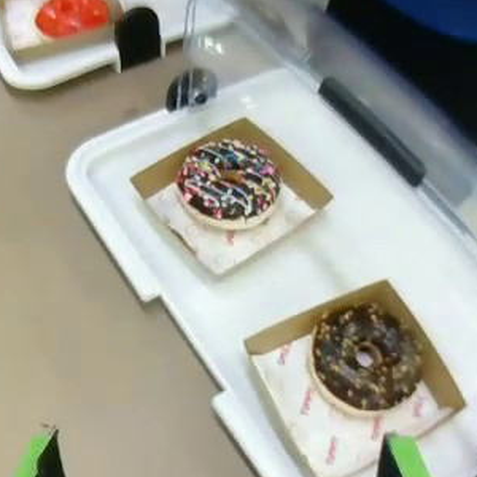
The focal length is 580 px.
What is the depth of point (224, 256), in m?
0.502
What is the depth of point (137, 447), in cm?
43.2
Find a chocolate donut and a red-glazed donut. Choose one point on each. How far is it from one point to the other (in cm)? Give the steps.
Chocolate donut: at (364, 363), depth ≈ 44.4 cm
Red-glazed donut: at (72, 13), depth ≈ 62.8 cm
Difference across the image ≈ 48.5 cm
Depth difference = 62.8 − 44.4 = 18.4 cm
Total distance = √(difference across the image² + depth difference²) = √(48.5² + 18.4²) = 51.9 cm
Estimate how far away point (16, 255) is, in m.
0.508
